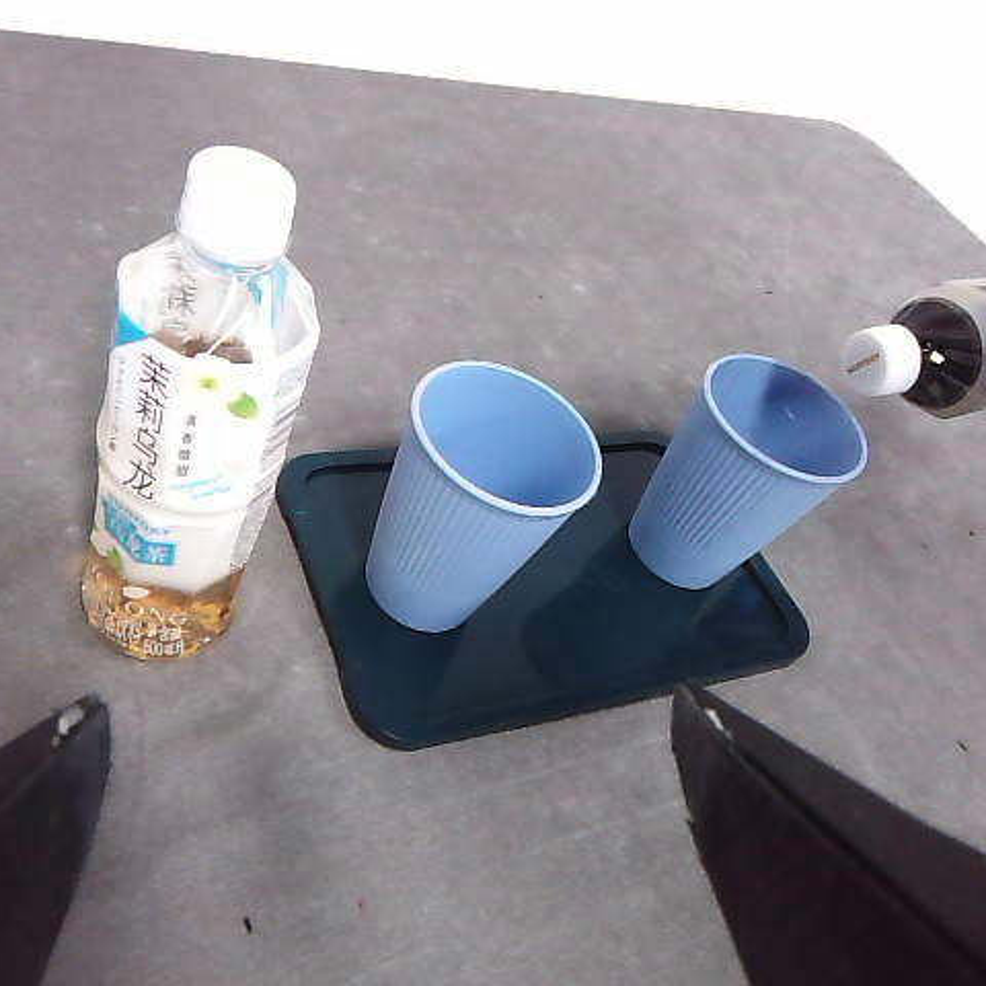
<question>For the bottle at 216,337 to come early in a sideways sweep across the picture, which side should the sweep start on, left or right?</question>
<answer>Left.</answer>
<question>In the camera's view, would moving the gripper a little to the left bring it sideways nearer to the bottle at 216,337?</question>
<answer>Yes.</answer>
